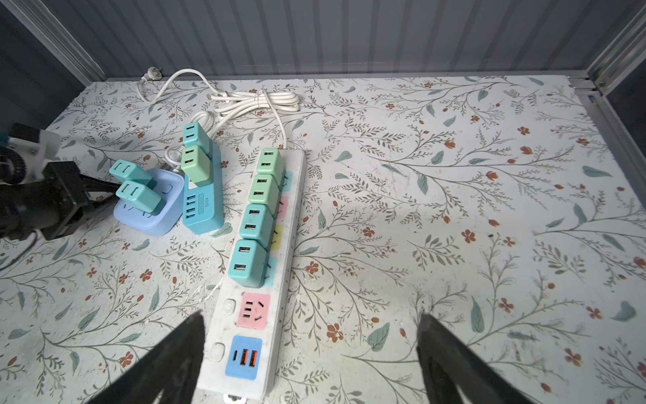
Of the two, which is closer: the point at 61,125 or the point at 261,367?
the point at 261,367

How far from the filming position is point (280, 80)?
52.1cm

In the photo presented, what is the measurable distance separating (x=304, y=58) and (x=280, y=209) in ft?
1.24

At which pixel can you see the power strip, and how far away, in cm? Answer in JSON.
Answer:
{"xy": [223, 329], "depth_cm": 25.5}

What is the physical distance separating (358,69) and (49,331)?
680mm

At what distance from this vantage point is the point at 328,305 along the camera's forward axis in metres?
0.28

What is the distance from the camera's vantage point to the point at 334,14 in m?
0.44

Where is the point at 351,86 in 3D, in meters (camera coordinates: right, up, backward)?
(0.085, 0.219, -0.478)

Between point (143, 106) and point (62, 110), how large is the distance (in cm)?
27.8

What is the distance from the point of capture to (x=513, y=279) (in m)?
0.27

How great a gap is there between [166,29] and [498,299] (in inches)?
30.55

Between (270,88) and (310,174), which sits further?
(270,88)

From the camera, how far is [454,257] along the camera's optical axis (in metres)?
0.29

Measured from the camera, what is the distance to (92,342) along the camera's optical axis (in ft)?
0.96

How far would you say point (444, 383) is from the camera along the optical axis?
0.08 m

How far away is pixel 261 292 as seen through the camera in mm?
269

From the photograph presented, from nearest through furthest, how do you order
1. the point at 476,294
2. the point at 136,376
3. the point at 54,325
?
the point at 136,376 < the point at 476,294 < the point at 54,325

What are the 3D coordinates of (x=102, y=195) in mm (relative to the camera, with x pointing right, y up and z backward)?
(-349, 2, -378)
